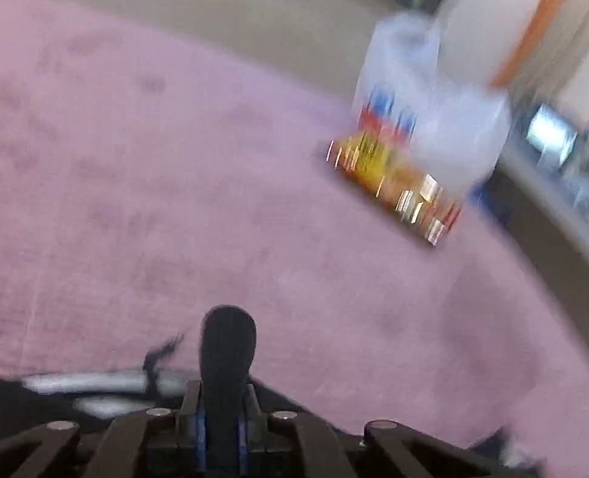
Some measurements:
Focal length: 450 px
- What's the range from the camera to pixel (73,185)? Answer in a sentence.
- The range from the camera to pixel (73,185) is 0.375 m.
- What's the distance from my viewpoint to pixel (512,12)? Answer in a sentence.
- Pixel (512,12) appears at a camera distance of 1.852 m.
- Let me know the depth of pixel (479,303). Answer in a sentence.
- Pixel (479,303) sits 0.651 m from the camera.
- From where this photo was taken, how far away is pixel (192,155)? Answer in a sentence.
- Pixel (192,155) lies at roughly 0.538 m from the camera.
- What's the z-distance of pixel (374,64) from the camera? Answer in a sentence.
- The distance between the camera and pixel (374,64) comes out to 0.977 m.
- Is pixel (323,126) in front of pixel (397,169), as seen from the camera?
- No.
